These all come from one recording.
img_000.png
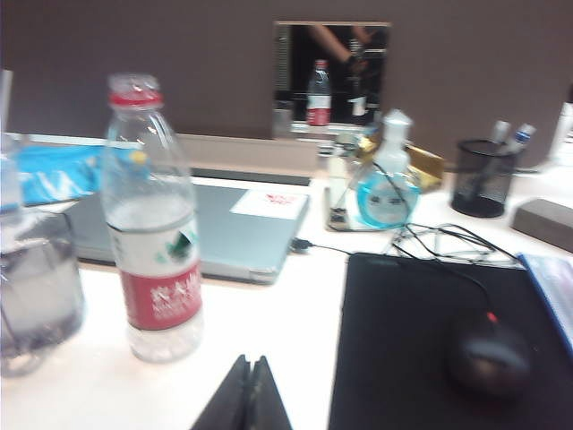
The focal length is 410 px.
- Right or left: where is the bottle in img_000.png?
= left
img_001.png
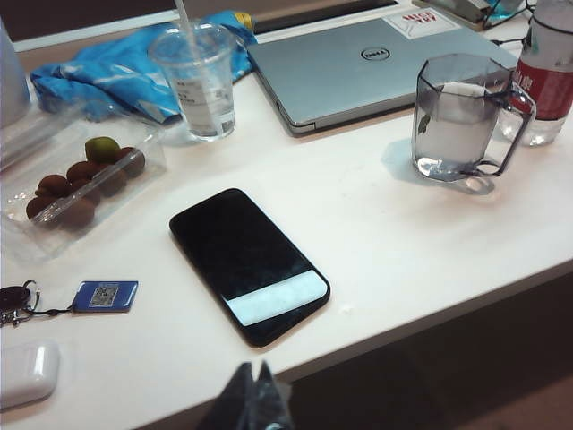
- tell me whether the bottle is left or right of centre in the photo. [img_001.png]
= right
